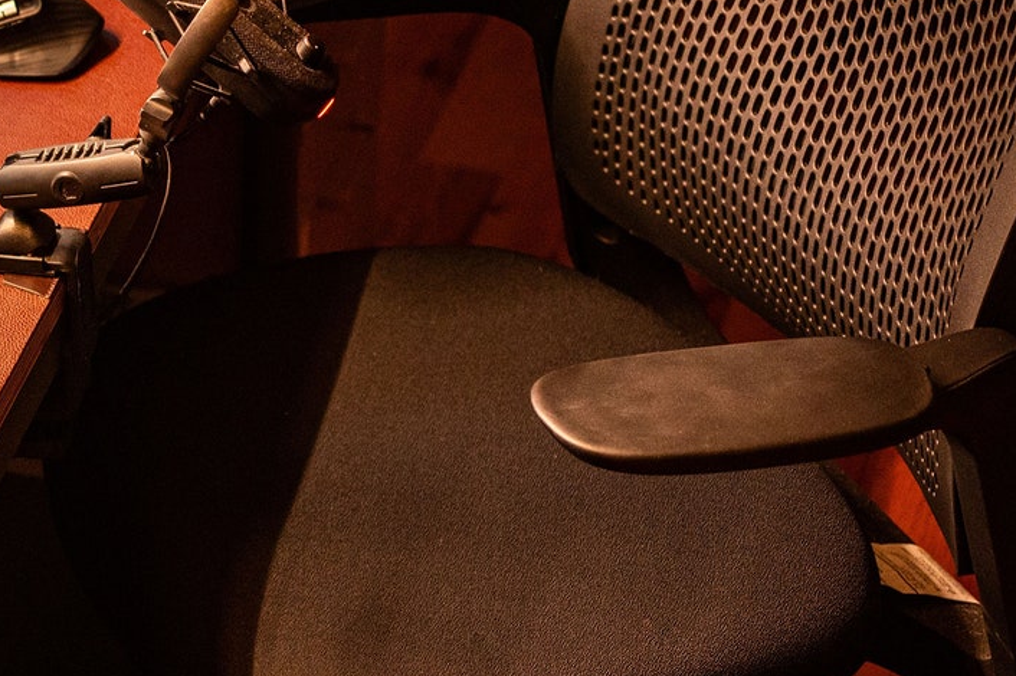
How much distance separates the camera from the chair seat cushion in feet? about 7.1 ft
